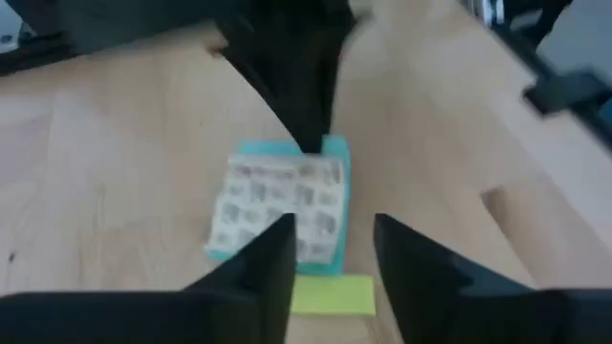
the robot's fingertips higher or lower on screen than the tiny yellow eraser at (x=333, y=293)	Higher.
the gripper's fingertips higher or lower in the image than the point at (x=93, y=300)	Higher.
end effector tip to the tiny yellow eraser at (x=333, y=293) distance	7.2cm.
